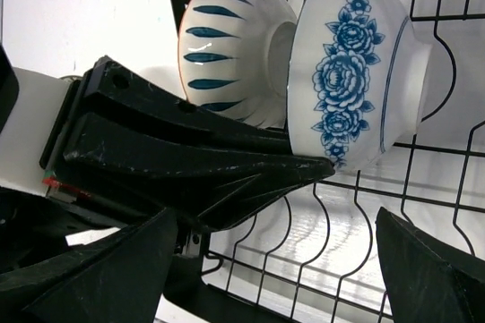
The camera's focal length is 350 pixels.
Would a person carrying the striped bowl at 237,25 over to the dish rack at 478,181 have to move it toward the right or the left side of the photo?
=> right
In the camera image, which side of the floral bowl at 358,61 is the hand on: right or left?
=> left
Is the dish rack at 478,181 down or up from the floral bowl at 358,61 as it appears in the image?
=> down
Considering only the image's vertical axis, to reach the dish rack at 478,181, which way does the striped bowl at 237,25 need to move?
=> down
